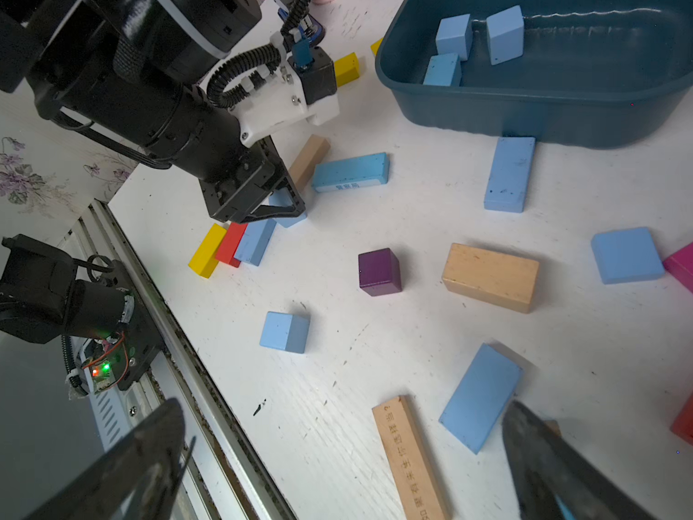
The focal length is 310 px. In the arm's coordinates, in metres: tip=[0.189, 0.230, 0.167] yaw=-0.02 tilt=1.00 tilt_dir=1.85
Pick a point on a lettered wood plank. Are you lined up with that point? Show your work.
Lettered wood plank: at (409, 460)
Going straight down, the gripper lands at: (438, 415)
Offset right in the picture ≈ -0.020 m
Offset up in the picture ≈ -0.025 m
Picture right, in the arm's axes = (cos(yaw), sin(yaw)) = (cos(-0.02), sin(-0.02)) = (1.000, -0.020)
Picture up, in the arm's axes = (-sin(yaw), cos(yaw)) = (0.020, 1.000)
Move = offset right · picture right + offset up · picture up = -0.020 · (1.000, -0.020) + (-0.025) · (0.020, 1.000) = (-0.021, -0.025) m
Goal = tip + move = (0.189, 0.230) + (-0.021, -0.025) = (0.168, 0.205) m
Length of the move = √((-0.021)² + (-0.025)²) = 0.033 m
Lined up (within 0.02 m)? 0.033 ≥ 0.02, so no
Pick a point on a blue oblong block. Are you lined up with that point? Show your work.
Blue oblong block: at (481, 395)
Going straight down, the gripper lands at: (438, 415)
Offset right in the picture ≈ 0.033 m
Offset up in the picture ≈ 0.013 m
Picture right, in the arm's axes = (cos(yaw), sin(yaw)) = (cos(-0.02), sin(-0.02)) = (1.000, -0.020)
Picture up, in the arm's axes = (-sin(yaw), cos(yaw)) = (0.020, 1.000)
Move = offset right · picture right + offset up · picture up = 0.033 · (1.000, -0.020) + 0.013 · (0.020, 1.000) = (0.033, 0.012) m
Goal = tip + move = (0.189, 0.230) + (0.033, 0.012) = (0.222, 0.242) m
Length of the move = √(0.033² + 0.012²) = 0.035 m
Lined up (within 0.02 m)? 0.035 ≥ 0.02, so no
